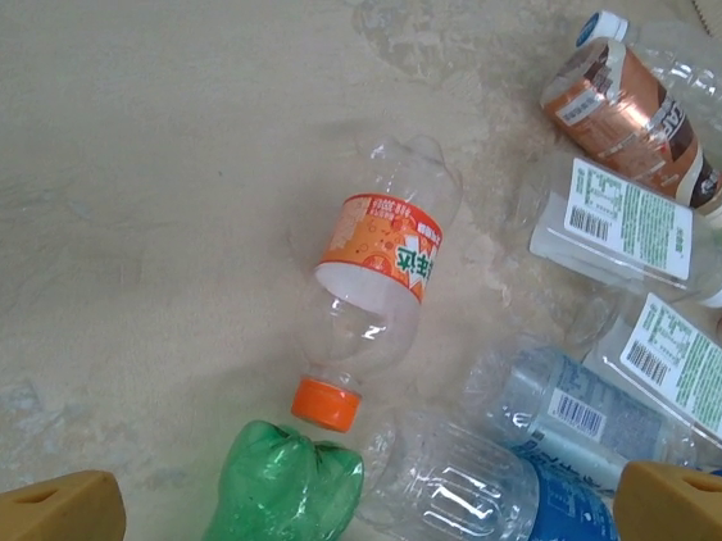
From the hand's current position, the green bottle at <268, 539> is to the left.
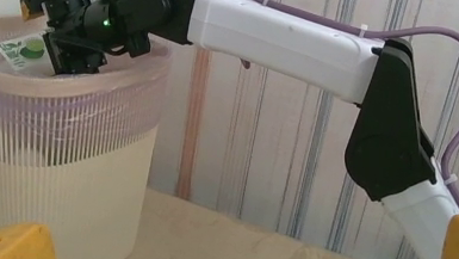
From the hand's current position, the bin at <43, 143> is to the left.
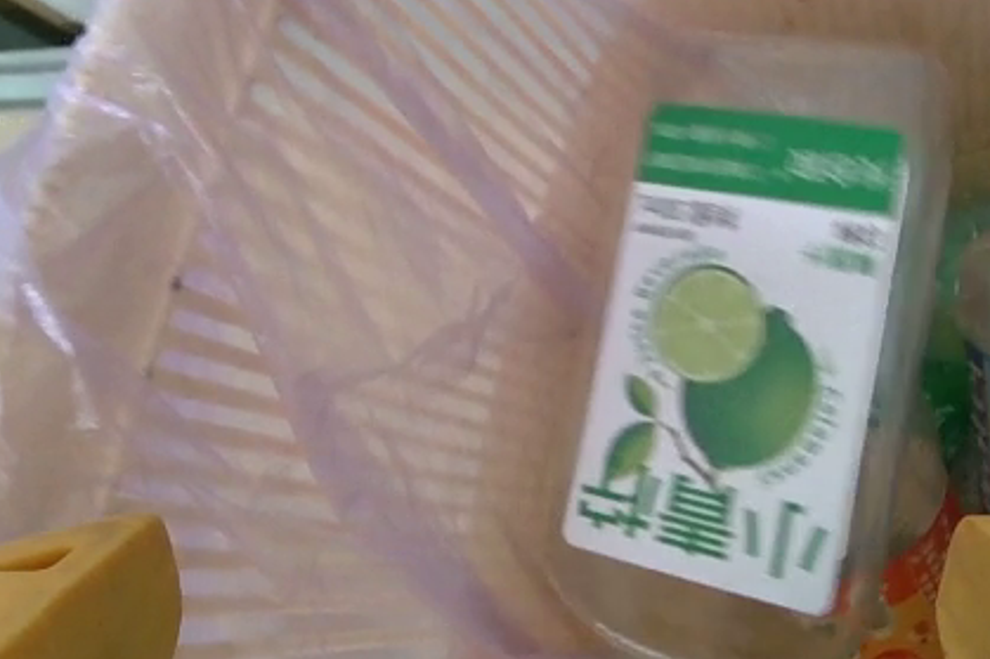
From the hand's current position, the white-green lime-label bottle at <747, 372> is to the right.
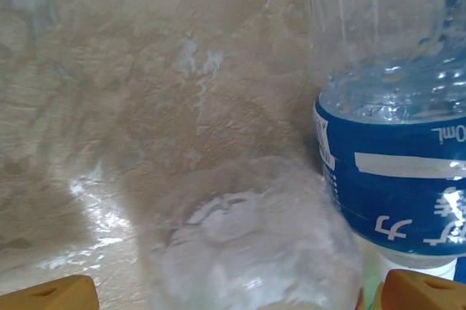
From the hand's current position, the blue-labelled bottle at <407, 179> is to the right.
